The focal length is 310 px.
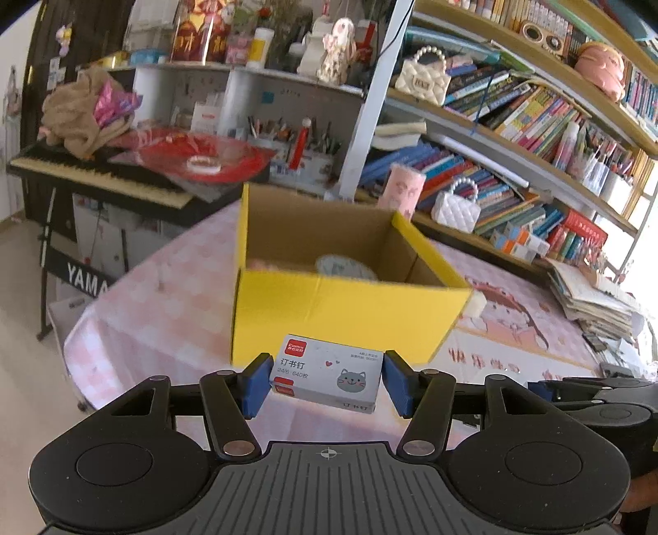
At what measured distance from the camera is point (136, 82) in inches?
28.06

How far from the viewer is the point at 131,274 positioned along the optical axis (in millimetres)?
349

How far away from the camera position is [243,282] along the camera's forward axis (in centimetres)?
23.2

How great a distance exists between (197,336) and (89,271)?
0.85m

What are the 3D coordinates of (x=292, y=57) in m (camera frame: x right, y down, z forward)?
(-0.108, -0.635, 0.687)

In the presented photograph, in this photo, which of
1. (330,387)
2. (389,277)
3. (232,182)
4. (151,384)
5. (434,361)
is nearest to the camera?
(151,384)

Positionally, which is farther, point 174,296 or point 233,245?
point 233,245

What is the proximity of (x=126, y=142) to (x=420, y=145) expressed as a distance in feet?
2.66

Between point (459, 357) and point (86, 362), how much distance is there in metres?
0.51

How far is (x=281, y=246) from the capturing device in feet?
1.49

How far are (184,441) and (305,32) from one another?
969mm

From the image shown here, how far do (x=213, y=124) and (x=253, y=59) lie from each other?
23.5 cm

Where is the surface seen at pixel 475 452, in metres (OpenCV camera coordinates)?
(0.031, 0.037, 0.054)

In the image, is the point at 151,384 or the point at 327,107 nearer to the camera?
the point at 151,384

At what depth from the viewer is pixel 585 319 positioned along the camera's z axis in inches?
23.54

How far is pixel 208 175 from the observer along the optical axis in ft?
1.87

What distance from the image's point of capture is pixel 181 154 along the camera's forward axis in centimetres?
62.1

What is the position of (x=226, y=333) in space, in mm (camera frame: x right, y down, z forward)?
(-115, 54, 321)

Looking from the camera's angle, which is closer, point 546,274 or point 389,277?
point 389,277

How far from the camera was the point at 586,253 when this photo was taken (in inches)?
27.91

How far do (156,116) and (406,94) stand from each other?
90.4 cm

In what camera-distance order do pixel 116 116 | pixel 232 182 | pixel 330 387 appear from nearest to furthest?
pixel 330 387 → pixel 232 182 → pixel 116 116

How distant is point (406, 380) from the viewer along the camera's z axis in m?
0.10
